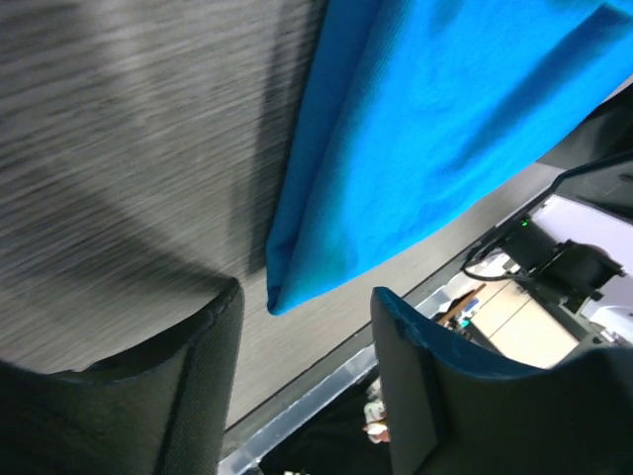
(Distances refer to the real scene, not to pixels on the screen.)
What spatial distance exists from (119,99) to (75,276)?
0.153 ft

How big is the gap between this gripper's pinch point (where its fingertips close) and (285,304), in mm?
11

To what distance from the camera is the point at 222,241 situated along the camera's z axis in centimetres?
12.1

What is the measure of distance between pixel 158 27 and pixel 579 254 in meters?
0.599

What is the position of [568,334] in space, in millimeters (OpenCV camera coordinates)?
(2449, 930, 3752)

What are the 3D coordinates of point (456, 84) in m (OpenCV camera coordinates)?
(0.043, -0.048, 0.120)

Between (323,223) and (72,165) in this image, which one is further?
(323,223)

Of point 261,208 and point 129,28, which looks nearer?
point 129,28

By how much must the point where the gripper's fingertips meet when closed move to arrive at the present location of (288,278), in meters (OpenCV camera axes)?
(-0.007, -0.004, -0.011)

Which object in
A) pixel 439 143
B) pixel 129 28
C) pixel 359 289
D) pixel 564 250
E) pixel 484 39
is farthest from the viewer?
pixel 564 250

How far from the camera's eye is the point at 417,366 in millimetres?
77

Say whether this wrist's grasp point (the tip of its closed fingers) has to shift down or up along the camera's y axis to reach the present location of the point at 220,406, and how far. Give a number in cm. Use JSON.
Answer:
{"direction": "down", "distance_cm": 2.5}

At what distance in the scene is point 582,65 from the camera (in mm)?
155

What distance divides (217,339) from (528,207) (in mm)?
575

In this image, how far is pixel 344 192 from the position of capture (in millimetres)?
115

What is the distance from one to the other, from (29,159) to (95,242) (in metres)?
0.027

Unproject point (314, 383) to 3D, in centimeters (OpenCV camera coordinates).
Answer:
(-0.4, 17.8, 48.1)

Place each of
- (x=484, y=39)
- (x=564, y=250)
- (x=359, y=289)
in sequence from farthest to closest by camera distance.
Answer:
(x=564, y=250) > (x=359, y=289) > (x=484, y=39)

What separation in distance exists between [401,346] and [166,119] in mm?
71

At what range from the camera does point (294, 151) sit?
0.106m

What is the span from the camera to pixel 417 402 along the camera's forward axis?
77 millimetres

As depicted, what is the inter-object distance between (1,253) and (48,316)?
0.027 metres

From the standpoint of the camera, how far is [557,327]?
379.6 centimetres

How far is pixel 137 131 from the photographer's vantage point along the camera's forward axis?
74mm

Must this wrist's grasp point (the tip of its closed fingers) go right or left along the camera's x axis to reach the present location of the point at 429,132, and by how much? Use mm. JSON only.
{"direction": "right", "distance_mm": 42}

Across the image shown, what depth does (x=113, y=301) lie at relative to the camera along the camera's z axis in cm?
10.7

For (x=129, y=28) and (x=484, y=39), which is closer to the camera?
(x=129, y=28)
